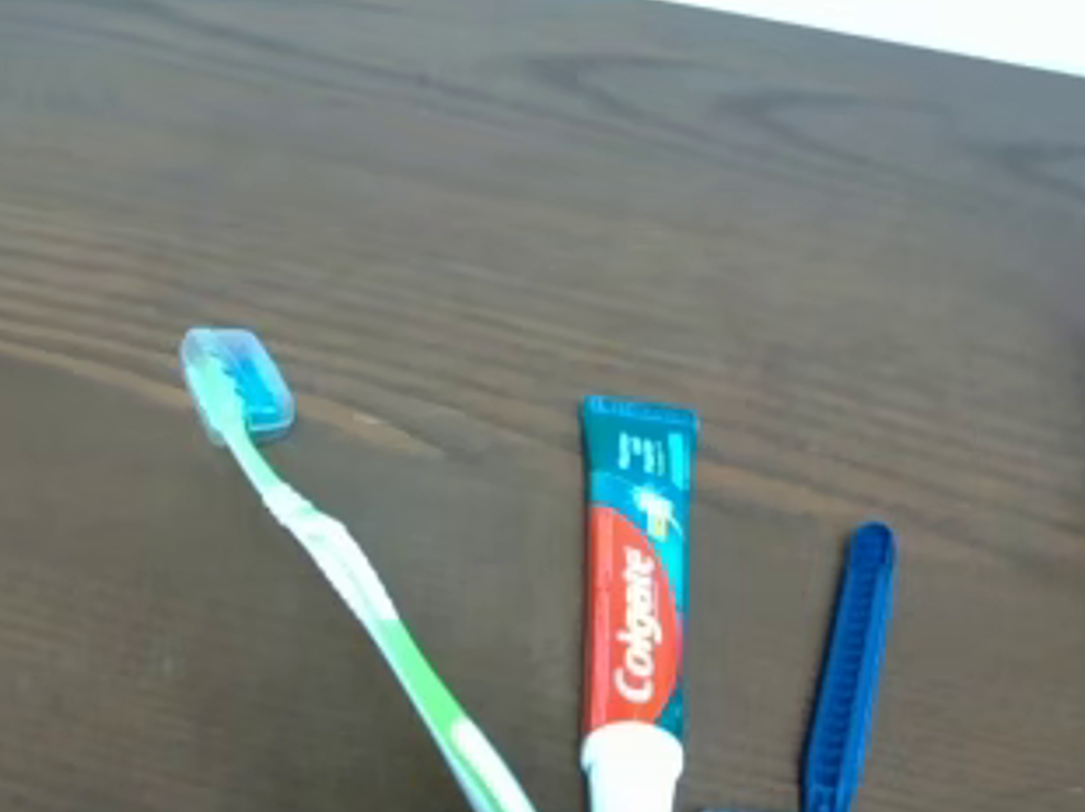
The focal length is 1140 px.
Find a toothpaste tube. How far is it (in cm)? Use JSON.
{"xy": [638, 435], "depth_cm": 31.7}
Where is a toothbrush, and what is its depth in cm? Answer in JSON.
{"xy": [236, 379], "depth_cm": 31.8}
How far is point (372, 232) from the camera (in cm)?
39.3
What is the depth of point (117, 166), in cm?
40.7
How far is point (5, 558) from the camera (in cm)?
28.2
